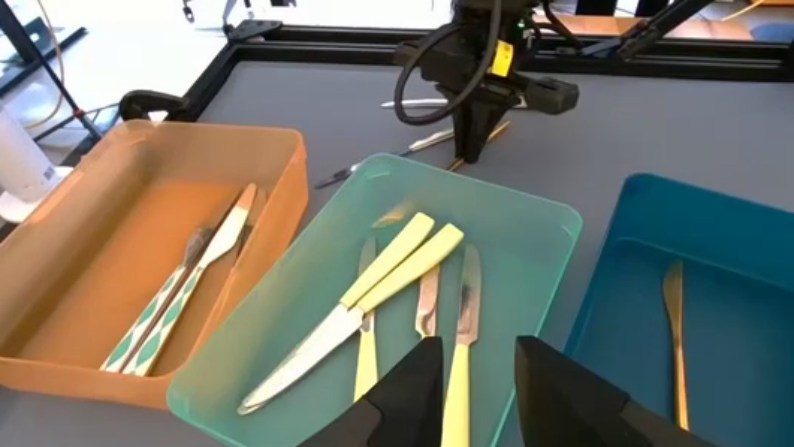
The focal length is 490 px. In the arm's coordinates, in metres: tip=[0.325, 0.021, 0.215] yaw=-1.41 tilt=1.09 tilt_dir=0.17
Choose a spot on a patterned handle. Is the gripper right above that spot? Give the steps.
Patterned handle: pixel (120, 356)
Going straight down, the gripper lands: below the image
Offset right in the image: about -0.243 m
Offset up in the image: about 0.131 m
Image right, in the arm's axes = (cos(yaw), sin(yaw)) = (cos(-1.41), sin(-1.41)) = (0.160, -0.987)
Image up, in the arm's axes = (-sin(yaw), cos(yaw)) = (0.987, 0.160)
Move = offset right * image right + offset up * image up = -0.243 * (0.160, -0.987) + 0.131 * (0.987, 0.160) = (0.090, 0.261) m
Goal = tip + move = (0.325, 0.021) + (0.090, 0.261) = (0.415, 0.282) m
Length of the move = sqrt(0.090^2 + 0.261^2) = 0.276 m
Lined up (within 0.02 m)? 0.276 >= 0.02, so no
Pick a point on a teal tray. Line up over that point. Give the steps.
Teal tray: pixel (522, 229)
Going straight down, the gripper lands: below the image
Offset right in the image: about 0.061 m
Offset up in the image: about 0.233 m
Image right, in the arm's axes = (cos(yaw), sin(yaw)) = (cos(-1.41), sin(-1.41)) = (0.160, -0.987)
Image up, in the arm's axes = (-sin(yaw), cos(yaw)) = (0.987, 0.160)
Move = offset right * image right + offset up * image up = 0.061 * (0.160, -0.987) + 0.233 * (0.987, 0.160) = (0.240, -0.023) m
Goal = tip + move = (0.325, 0.021) + (0.240, -0.023) = (0.565, -0.002) m
Length of the move = sqrt(0.240^2 + (-0.023)^2) = 0.241 m
Already lined up (within 0.02 m)? 0.241 >= 0.02, so no
